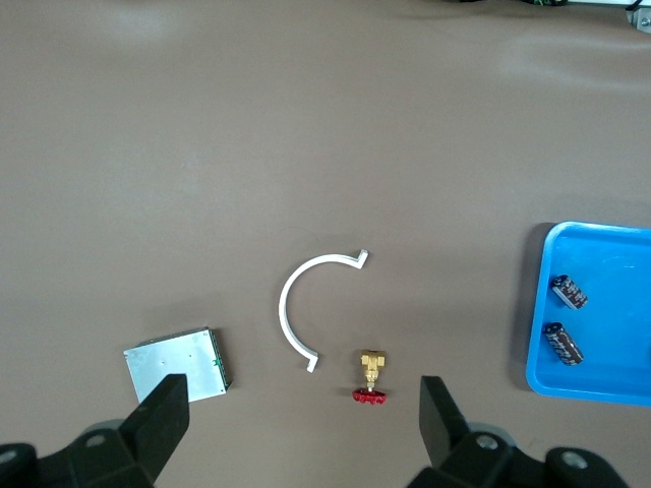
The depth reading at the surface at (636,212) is 59.9 cm.
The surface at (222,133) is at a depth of 59.1 cm.
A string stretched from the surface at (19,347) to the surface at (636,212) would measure 97.6 cm.
